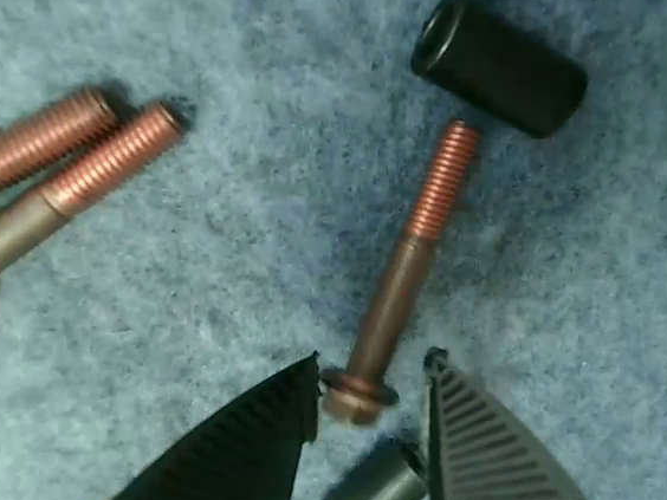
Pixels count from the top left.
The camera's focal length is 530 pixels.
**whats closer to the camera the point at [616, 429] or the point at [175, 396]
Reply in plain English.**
Of the point at [175, 396] and the point at [616, 429], the one nearer the lens is the point at [175, 396].

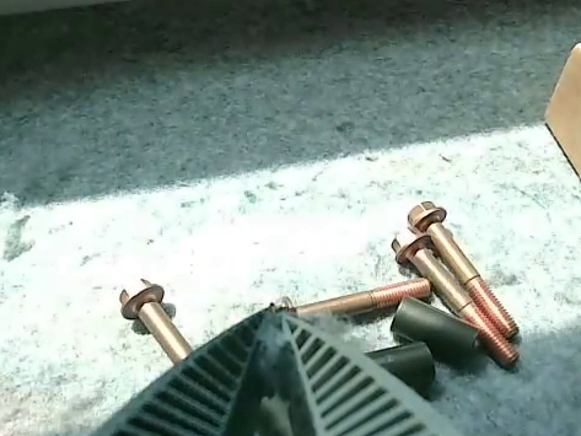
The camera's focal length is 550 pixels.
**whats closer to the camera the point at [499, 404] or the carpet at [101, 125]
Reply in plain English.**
Of the carpet at [101, 125] and the point at [499, 404], the one nearer the lens is the point at [499, 404].

